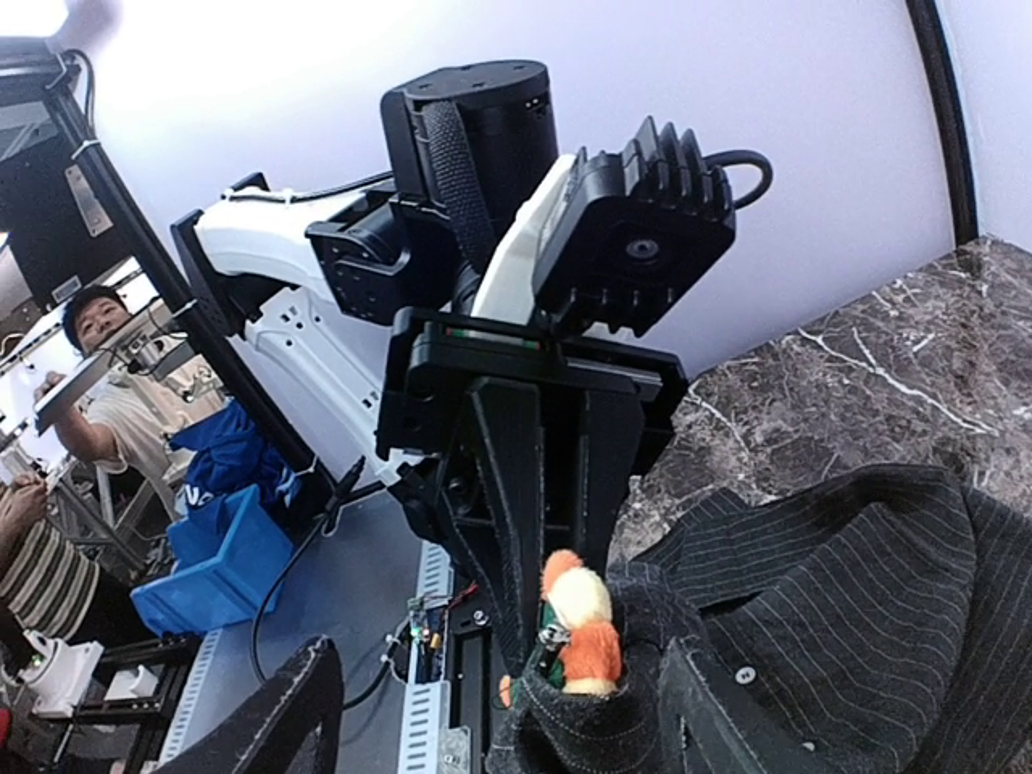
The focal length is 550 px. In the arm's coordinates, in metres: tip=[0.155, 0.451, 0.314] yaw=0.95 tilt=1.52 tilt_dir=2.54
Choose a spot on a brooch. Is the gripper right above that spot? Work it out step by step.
Brooch: pixel (553, 636)
Spot straight below the gripper: (542, 712)
Error right in the picture ~ 0.005 m
Error up in the picture ~ 0.016 m
Picture right, in the arm's axes = (cos(yaw), sin(yaw)) = (cos(0.95), sin(0.95)) = (0.582, 0.813)
Picture up, in the arm's axes = (-sin(yaw), cos(yaw)) = (-0.813, 0.582)
Move = error right * picture right + error up * picture up = 0.005 * (0.582, 0.813) + 0.016 * (-0.813, 0.582) = (-0.010, 0.013) m
Goal = tip + move = (0.155, 0.451) + (-0.010, 0.013) = (0.145, 0.464) m
Length of the move = sqrt((-0.010)**2 + 0.013**2) = 0.016 m
Lined up (within 0.02 m)? 0.016 < 0.02, so yes
